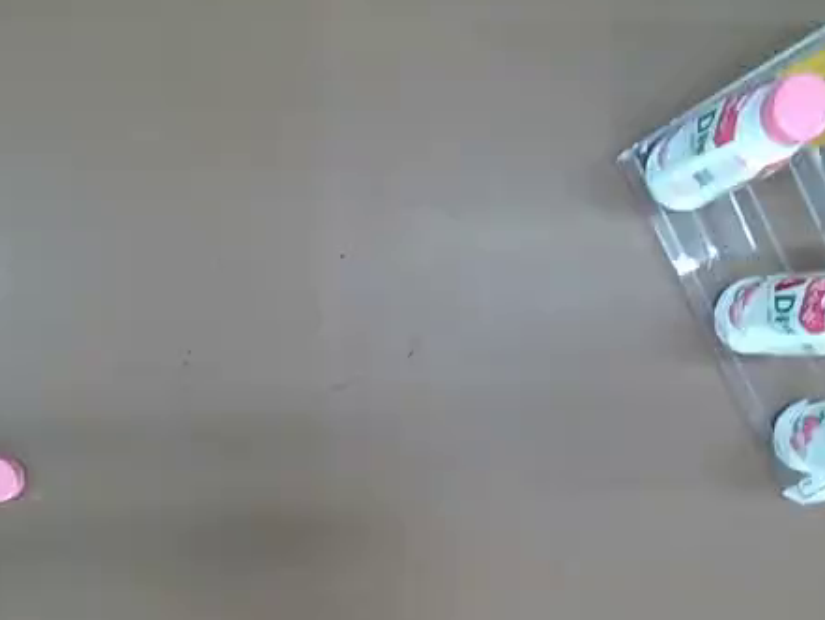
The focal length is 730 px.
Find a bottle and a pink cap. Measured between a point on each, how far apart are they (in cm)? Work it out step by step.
Bottle: pixel (749, 130), depth ≈ 45.9 cm
Pink cap: pixel (801, 102), depth ≈ 43.1 cm
Difference in the image plane ≈ 2.1 cm
Depth difference = 45.9 - 43.1 = 2.8 cm
Distance = √(difference in the image plane² + depth difference²) = √(2.1² + 2.8²) = 3.5 cm
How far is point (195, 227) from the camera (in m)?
0.613
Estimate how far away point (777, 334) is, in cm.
54.6
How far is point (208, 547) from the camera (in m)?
0.645
